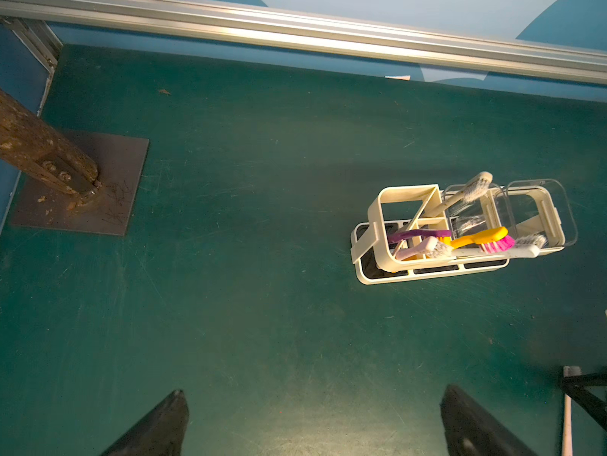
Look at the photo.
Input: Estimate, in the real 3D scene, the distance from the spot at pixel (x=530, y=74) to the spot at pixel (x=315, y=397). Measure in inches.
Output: 22.4 in
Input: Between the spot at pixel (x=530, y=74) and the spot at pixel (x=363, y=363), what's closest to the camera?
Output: the spot at pixel (x=363, y=363)
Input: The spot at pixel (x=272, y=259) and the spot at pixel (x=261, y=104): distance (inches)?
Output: 9.5 in
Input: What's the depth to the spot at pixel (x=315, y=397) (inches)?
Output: 11.7 in
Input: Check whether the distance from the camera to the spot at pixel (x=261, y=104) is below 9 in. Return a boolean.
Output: false
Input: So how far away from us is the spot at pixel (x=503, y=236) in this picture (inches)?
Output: 7.0 in
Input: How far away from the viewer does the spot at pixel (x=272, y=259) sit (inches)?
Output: 13.7 in
